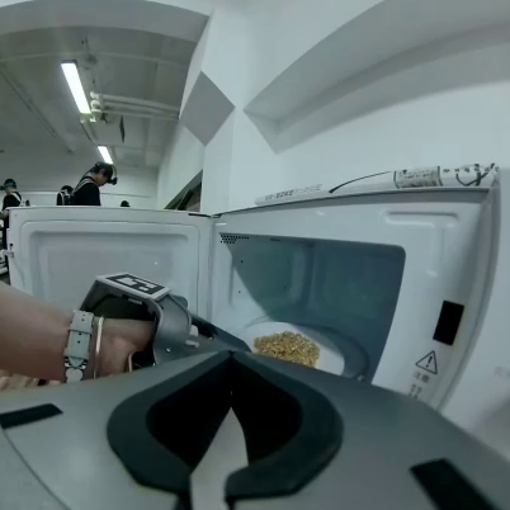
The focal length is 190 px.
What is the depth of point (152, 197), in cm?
492.2
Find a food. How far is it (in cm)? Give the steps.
Location: (291, 346)
Edges: (257, 338), (319, 354)
Size in pixels = √((319 - 257)² + (354 - 338)²) = 64 px
True size ≈ 9.8 cm
Distance from the camera = focal length · true size / size in pixels = 190 · 9.8 / 64 = 29.1 cm
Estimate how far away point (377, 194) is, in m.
0.105
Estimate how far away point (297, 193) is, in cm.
18.4
